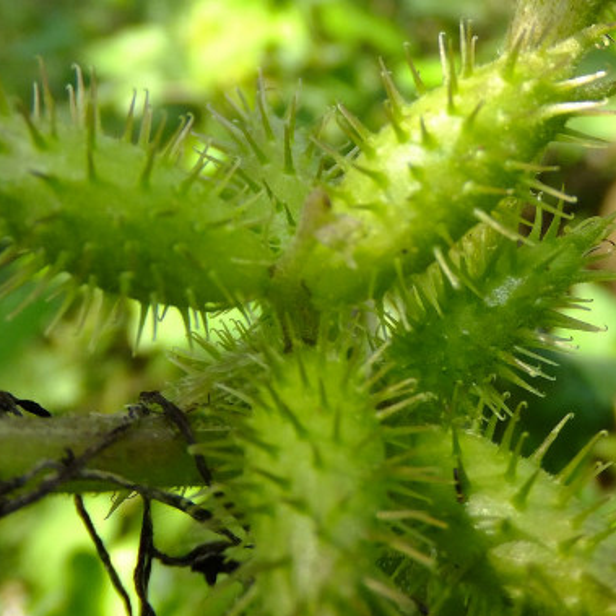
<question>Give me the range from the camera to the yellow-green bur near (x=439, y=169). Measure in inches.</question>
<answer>3</answer>
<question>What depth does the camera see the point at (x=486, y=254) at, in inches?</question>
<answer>3</answer>
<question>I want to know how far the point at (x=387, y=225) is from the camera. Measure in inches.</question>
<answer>3</answer>
